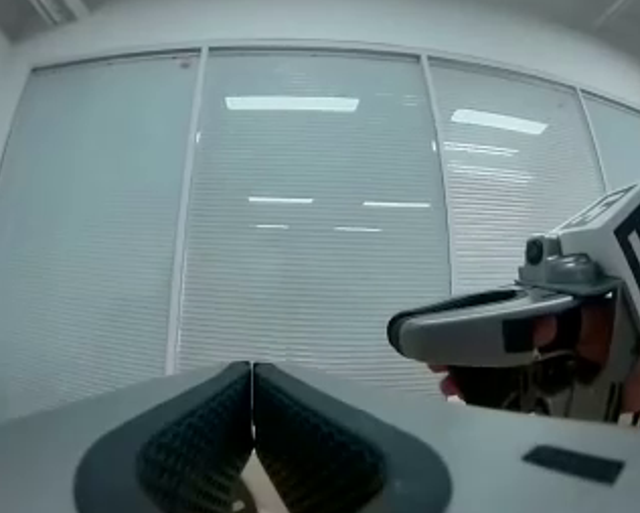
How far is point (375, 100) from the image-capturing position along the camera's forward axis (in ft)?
4.41

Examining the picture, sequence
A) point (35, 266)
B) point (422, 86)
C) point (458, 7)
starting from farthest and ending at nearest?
1. point (458, 7)
2. point (422, 86)
3. point (35, 266)

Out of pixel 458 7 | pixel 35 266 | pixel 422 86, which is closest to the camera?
pixel 35 266

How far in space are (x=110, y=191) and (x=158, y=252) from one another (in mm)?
379

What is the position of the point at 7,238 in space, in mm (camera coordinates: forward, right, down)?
(1014, -1506, -36)

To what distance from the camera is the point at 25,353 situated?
984mm

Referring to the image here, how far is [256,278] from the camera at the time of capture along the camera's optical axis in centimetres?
117.8

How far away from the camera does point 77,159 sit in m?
1.11

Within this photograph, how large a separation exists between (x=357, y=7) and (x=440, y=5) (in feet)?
1.85

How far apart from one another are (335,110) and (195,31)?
884 millimetres

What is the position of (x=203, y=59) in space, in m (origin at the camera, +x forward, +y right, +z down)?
(1.232, -0.544, -0.969)

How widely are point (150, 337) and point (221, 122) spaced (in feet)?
3.20

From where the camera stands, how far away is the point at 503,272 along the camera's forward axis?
4.418 ft

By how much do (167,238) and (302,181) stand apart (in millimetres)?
614

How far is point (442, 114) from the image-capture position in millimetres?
1393

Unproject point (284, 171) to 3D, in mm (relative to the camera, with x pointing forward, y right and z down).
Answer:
(1241, -143, -357)

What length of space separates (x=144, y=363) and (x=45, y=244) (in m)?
0.73

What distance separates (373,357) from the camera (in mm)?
1213

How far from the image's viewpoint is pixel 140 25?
121.3 centimetres

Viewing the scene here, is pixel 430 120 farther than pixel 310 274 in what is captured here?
Yes

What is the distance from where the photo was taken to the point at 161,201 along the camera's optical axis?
114.7cm

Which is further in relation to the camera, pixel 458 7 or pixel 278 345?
pixel 458 7
